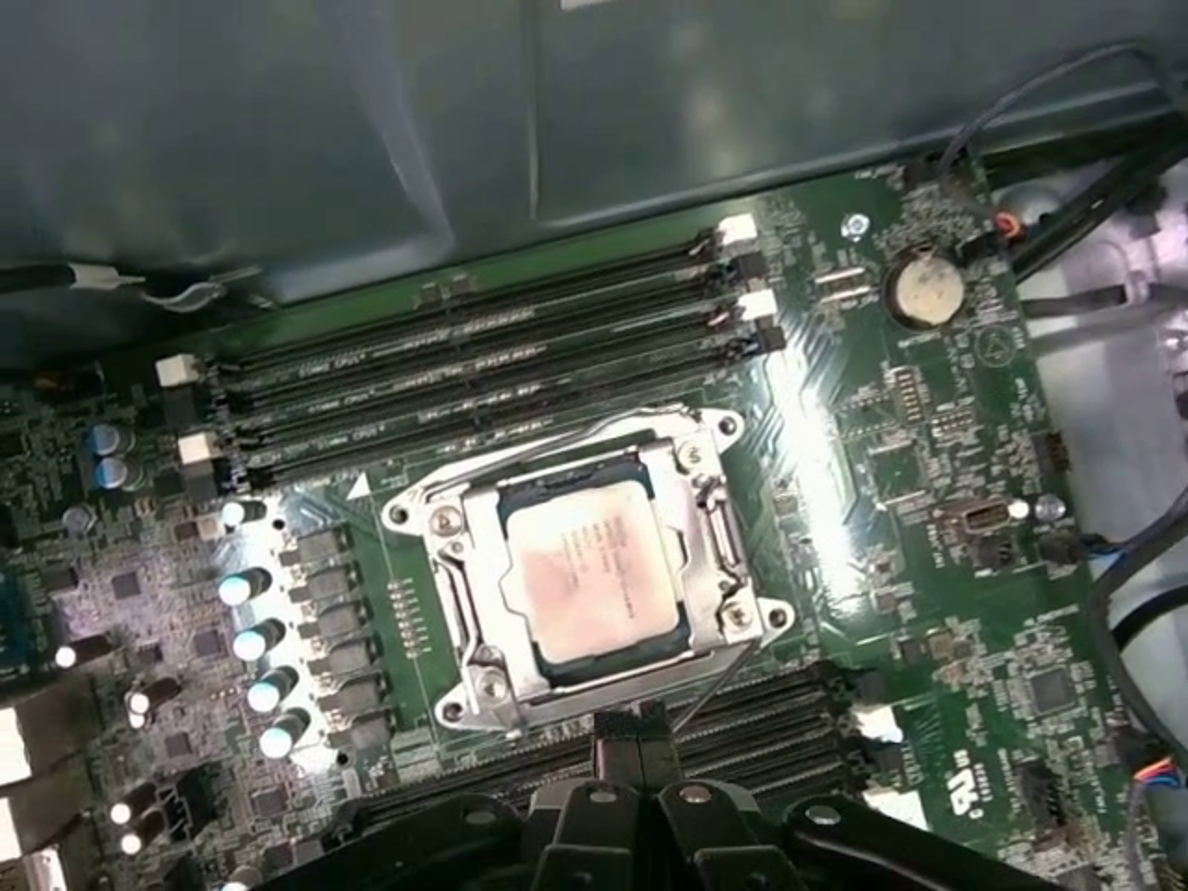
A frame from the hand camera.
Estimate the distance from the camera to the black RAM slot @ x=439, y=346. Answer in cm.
20.0 cm
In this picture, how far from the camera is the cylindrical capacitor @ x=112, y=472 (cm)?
18.8 cm
